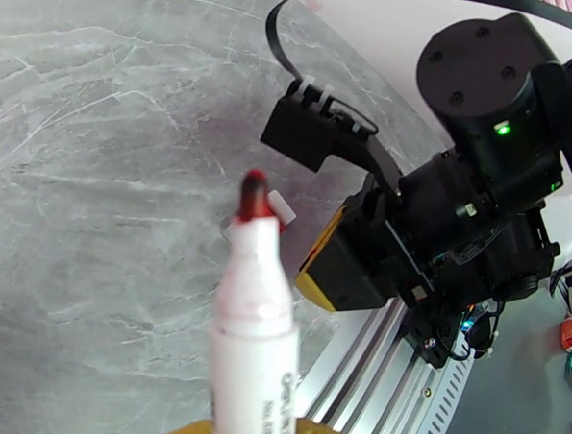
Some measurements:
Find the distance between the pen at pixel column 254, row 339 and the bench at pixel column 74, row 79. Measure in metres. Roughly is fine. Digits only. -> 0.35
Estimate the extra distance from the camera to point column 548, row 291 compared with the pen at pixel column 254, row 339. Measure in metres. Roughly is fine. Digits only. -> 0.54
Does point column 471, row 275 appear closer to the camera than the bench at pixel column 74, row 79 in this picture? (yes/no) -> no
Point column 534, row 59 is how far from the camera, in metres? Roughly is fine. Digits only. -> 0.13
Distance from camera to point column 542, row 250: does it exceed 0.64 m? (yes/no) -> no
